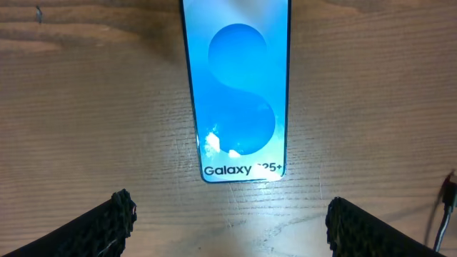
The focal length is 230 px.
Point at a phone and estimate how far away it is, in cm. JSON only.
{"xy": [237, 29], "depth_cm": 16.1}
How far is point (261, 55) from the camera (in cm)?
16.8
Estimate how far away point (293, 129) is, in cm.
20.1
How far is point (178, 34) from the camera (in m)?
0.169
